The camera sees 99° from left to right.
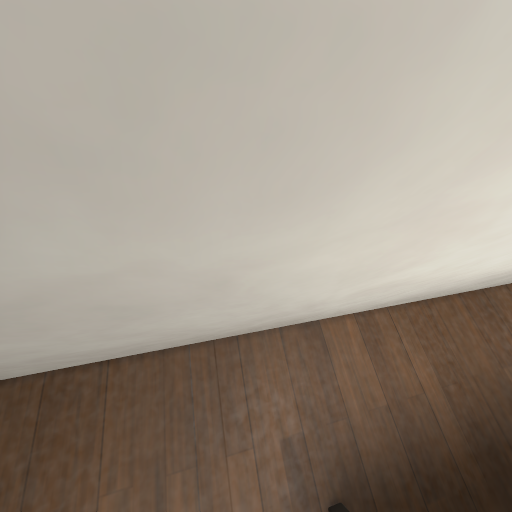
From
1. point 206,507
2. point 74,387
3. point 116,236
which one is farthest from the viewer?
point 74,387

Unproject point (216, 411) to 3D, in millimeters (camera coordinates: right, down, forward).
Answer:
(-210, 825, 1154)

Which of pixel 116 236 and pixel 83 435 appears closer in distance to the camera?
pixel 116 236

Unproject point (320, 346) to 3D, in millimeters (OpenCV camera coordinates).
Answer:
(414, 581, 1395)

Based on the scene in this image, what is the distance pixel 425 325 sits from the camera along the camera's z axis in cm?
159.0

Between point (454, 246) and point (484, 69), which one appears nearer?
point (484, 69)

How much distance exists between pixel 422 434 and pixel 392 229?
1624 millimetres

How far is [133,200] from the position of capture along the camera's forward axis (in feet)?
0.585

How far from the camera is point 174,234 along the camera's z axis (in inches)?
9.19

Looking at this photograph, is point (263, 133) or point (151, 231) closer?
point (263, 133)

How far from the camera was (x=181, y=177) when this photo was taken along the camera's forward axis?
167 millimetres

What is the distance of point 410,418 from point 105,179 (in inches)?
72.81

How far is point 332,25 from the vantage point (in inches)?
4.06

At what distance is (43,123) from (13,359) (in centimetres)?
92.7

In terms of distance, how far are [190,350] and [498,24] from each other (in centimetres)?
142.0

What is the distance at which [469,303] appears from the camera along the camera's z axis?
174.4 centimetres

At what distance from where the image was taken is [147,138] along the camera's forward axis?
0.135 metres

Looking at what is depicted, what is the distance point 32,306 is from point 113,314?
135 mm

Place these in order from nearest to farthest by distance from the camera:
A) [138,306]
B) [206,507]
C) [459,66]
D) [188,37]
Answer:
[188,37] → [459,66] → [138,306] → [206,507]

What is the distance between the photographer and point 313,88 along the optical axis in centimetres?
12.7

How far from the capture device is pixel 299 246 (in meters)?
0.325

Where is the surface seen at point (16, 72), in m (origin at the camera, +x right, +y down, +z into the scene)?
(-0.106, -0.082, 0.097)

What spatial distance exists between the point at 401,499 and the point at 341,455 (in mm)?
354
